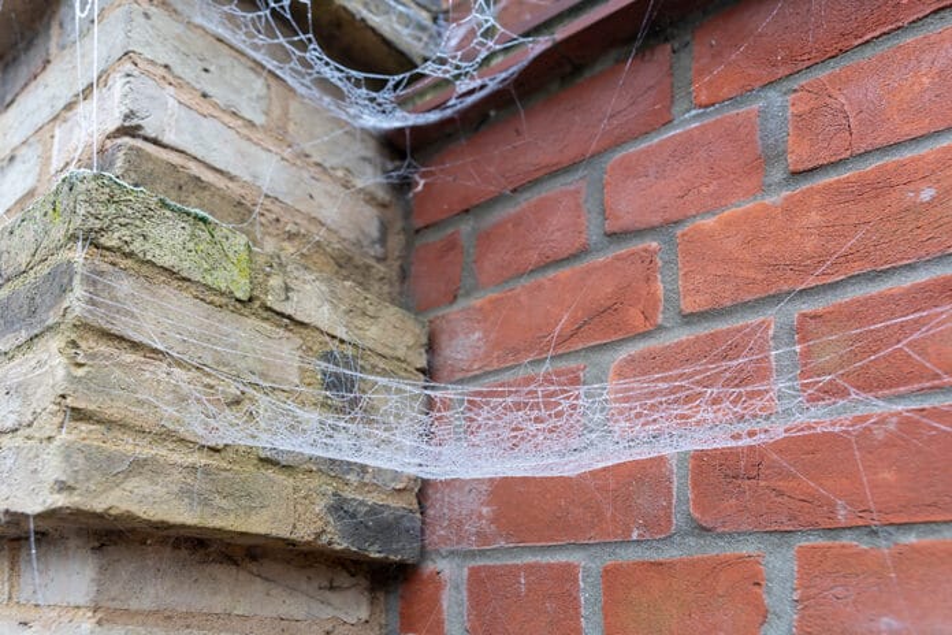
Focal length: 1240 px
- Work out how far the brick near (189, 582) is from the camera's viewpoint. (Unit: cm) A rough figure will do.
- Depth: 66 cm.
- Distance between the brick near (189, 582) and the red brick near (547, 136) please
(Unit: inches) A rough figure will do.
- They're about 13 in apart.
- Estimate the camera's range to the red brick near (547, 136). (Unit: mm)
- Close to 775 mm.
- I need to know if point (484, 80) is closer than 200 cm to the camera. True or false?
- True
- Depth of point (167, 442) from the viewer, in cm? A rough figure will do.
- The camera is 64 cm from point (167, 442).
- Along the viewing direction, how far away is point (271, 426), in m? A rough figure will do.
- It's roughly 0.69 m from the lens.
